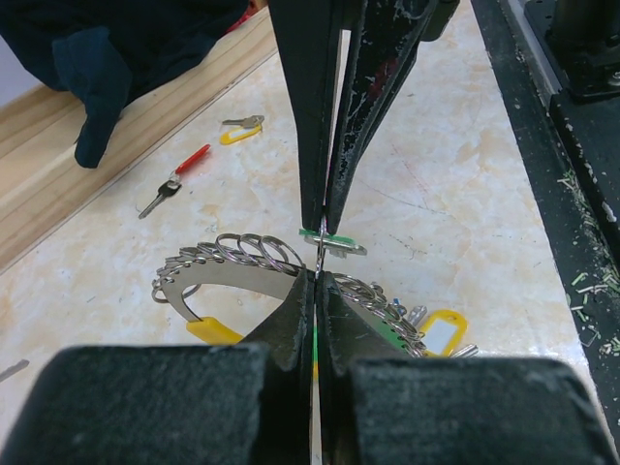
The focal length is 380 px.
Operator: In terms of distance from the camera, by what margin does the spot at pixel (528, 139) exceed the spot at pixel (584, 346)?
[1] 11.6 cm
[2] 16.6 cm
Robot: [1] 11.6 cm
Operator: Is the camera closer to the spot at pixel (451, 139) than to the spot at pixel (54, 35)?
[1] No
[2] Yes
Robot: [2] Yes
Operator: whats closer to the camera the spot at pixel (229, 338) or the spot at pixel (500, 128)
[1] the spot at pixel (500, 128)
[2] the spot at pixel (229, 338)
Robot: [2] the spot at pixel (229, 338)
